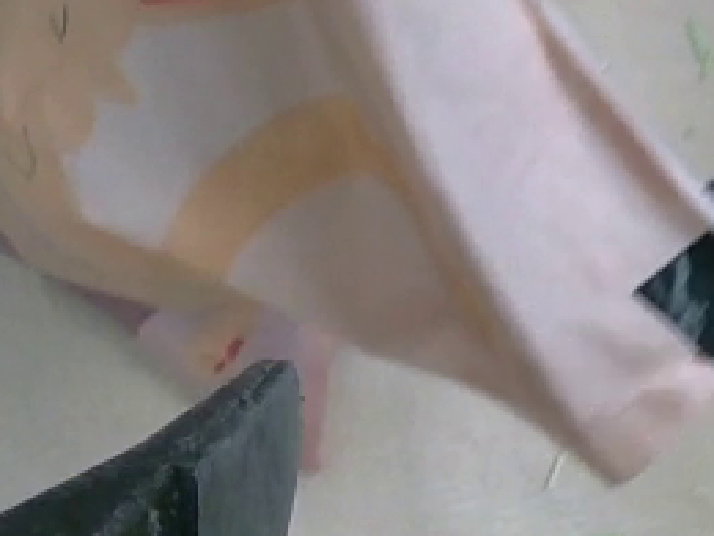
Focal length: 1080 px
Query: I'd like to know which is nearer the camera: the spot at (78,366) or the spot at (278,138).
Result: spot at (278,138)
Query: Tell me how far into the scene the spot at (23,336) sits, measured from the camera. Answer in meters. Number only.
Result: 0.284
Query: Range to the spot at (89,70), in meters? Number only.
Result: 0.190
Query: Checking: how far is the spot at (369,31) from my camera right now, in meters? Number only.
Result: 0.143
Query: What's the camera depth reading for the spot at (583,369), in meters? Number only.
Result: 0.152
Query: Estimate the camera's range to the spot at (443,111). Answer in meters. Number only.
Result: 0.145
